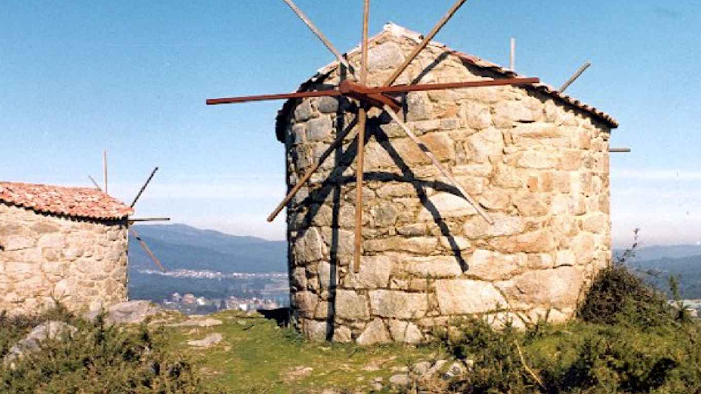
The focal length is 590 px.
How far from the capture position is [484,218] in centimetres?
767

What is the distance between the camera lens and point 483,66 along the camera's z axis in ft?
26.1

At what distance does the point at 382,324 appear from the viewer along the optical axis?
8.22m

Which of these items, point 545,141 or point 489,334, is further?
point 545,141

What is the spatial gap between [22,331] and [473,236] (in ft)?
27.5

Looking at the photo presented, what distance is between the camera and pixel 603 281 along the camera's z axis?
890cm

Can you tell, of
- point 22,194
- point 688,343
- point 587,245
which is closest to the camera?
point 688,343

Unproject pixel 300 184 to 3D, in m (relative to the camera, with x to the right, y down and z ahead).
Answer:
(-0.73, -0.19, 8.47)

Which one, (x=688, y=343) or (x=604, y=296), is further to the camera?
(x=604, y=296)

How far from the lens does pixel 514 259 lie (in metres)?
7.92

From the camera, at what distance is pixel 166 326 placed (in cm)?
1091

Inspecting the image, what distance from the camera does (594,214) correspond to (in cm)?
930

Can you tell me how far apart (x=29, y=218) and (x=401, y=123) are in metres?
11.6

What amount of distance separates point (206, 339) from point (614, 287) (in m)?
6.35

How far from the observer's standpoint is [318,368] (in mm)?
7627

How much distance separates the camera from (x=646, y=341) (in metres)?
6.33

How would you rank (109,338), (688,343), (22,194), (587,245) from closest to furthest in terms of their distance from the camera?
1. (688,343)
2. (109,338)
3. (587,245)
4. (22,194)

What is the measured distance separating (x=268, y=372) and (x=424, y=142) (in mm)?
3712

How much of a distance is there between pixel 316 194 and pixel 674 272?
16.1 feet

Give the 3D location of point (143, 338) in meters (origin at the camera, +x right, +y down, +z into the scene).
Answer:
(-2.72, 1.86, 7.65)

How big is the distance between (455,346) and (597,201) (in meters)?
4.19

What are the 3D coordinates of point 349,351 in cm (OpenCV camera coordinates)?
(-2, 213, 811)

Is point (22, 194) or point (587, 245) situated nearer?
point (587, 245)
